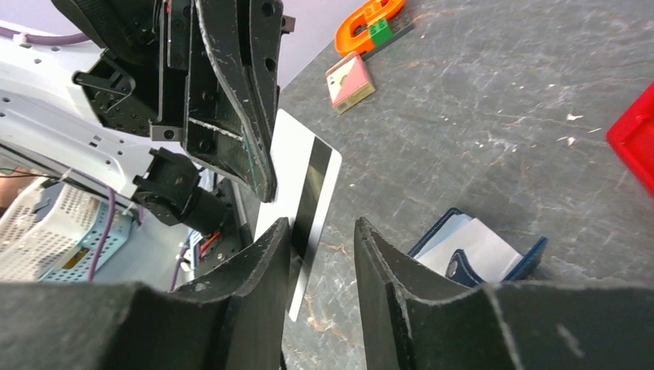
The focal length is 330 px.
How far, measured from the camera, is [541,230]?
0.829 feet

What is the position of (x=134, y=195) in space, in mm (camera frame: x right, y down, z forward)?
(-249, 12, 433)

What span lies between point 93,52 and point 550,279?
416 millimetres

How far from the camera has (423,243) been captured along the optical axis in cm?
30.1

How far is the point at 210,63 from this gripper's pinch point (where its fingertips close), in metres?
0.117

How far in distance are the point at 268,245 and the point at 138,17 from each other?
0.703 ft

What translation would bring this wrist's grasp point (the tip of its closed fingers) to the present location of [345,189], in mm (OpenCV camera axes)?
(26, -13, 264)

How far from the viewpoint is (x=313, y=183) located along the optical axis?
0.131 meters

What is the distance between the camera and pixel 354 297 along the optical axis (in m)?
0.323

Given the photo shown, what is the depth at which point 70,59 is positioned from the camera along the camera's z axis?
0.290 meters

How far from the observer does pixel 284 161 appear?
0.501ft

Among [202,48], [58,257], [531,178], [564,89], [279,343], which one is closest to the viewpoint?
[279,343]

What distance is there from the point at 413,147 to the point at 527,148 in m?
0.117

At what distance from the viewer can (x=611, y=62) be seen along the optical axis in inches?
11.37

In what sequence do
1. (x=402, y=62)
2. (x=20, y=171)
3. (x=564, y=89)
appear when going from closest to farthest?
(x=564, y=89)
(x=402, y=62)
(x=20, y=171)

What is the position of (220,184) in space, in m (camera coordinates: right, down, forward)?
(-0.192, -0.003, 0.609)

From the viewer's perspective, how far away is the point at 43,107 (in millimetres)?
383

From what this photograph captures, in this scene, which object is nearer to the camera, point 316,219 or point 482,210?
point 316,219

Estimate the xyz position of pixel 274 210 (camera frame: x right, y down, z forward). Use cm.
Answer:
(-2.4, 1.2, 16.2)

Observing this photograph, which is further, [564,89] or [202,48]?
[564,89]

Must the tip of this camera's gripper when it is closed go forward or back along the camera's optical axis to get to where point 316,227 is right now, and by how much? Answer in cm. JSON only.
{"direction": "back", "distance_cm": 1.8}

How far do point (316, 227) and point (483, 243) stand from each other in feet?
0.586

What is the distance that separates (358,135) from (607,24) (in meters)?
0.277

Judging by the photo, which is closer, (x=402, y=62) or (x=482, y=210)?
(x=482, y=210)

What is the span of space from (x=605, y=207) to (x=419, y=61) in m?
0.302

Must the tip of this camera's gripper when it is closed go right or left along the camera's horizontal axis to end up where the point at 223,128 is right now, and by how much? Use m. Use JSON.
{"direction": "left", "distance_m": 0.057}

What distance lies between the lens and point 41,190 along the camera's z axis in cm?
89.5
